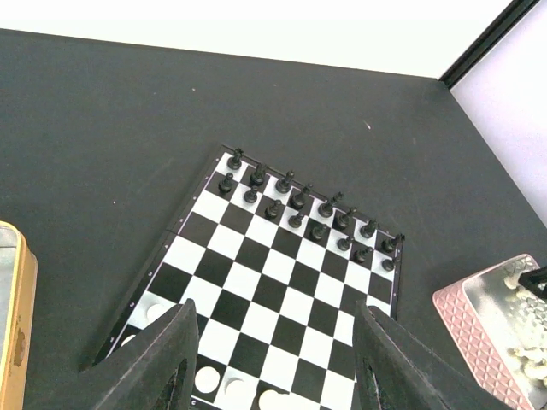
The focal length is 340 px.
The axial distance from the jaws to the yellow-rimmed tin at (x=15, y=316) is 10 centimeters.
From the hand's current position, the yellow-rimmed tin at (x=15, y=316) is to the left.
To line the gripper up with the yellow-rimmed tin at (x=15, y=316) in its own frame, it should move 18 centimeters left and 10 centimeters down.
